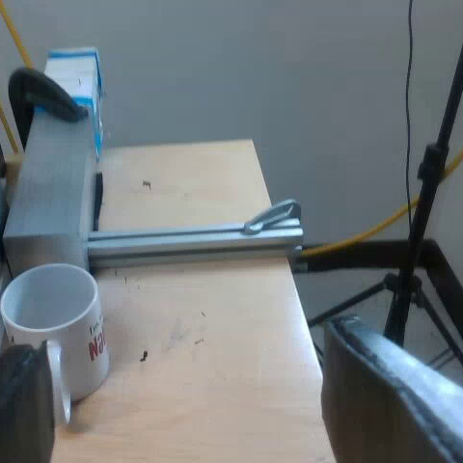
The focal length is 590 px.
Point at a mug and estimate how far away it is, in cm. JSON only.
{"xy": [50, 318], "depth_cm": 55.3}
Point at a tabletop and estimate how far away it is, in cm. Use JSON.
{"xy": [219, 328], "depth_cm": 59.0}
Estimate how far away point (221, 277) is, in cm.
65.0
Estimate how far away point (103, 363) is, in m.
0.532
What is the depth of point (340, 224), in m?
1.702
